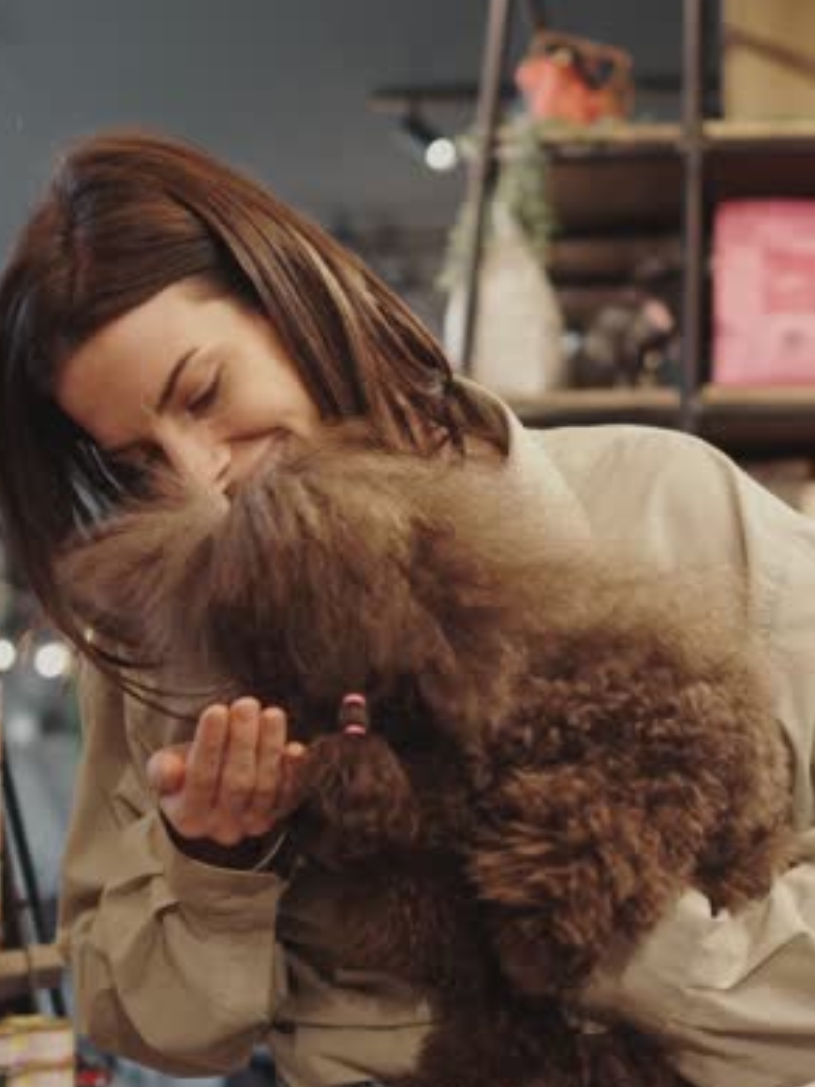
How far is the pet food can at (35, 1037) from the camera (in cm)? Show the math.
Endpoints: (10, 1039), (75, 1039)
True size ≈ 6.5 cm
Size in the image = 75 - 10 = 65 px
Focal length ≈ 1980 px
Distance = focal length · true size / size in the image = 1980 · 6.5 / 65 = 198.0 cm
